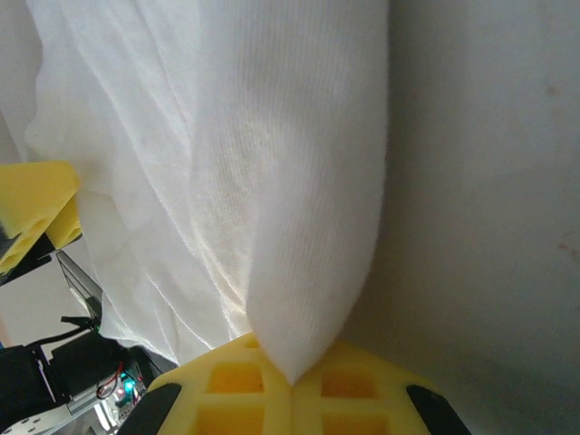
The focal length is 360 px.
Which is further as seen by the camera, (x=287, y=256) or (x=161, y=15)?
(x=161, y=15)

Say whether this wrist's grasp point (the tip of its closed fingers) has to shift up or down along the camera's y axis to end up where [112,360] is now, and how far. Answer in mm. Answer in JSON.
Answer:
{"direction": "down", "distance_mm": 126}

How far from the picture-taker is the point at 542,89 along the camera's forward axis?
1.87 inches

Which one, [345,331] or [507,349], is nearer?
[507,349]

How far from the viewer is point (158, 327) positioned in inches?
7.01

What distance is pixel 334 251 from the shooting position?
70 mm

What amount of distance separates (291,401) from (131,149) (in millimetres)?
128

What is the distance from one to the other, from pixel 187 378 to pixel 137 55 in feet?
0.364

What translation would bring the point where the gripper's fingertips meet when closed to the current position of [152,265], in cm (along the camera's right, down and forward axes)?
(-6.3, -1.2, 6.8)

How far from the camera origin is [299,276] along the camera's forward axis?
0.072 m

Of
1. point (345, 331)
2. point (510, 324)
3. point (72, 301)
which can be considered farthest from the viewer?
point (72, 301)

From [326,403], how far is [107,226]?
17.4 cm

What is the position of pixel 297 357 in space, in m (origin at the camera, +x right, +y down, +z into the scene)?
(0.002, 0.028, 0.072)

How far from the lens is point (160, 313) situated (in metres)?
0.171

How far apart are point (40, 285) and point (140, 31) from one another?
26.43 inches

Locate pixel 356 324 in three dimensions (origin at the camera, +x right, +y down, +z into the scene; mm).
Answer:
(18, 28, 94)

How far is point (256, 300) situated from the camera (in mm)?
77

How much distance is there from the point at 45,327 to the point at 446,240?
0.769m

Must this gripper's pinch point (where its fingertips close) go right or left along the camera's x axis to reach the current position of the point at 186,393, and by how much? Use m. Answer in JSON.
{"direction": "left", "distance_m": 0.019}

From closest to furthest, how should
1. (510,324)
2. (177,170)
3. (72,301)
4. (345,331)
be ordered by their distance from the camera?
(510,324) → (345,331) → (177,170) → (72,301)

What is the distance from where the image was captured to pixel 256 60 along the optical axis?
0.216 feet

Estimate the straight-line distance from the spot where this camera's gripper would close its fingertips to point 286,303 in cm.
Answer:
2.5

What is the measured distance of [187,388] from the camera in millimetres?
63

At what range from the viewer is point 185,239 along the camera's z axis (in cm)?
13.5

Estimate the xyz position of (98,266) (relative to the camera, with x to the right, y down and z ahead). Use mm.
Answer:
(-112, 29, 209)

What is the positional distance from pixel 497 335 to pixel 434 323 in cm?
1.2

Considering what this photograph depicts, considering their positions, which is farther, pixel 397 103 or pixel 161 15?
pixel 161 15
